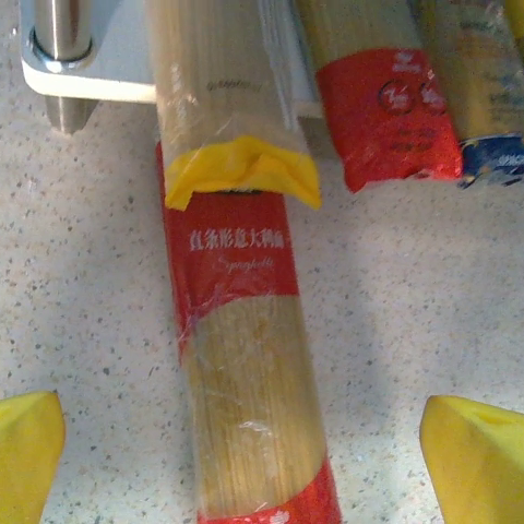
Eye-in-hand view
Is the claim 'the red pack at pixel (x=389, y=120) is not on the left side of the photo' correct?
Answer: yes
If the image is split into two equal columns numbered 0 and 1 from the left, which holds the red pack, column 1 or column 0?
Answer: column 1
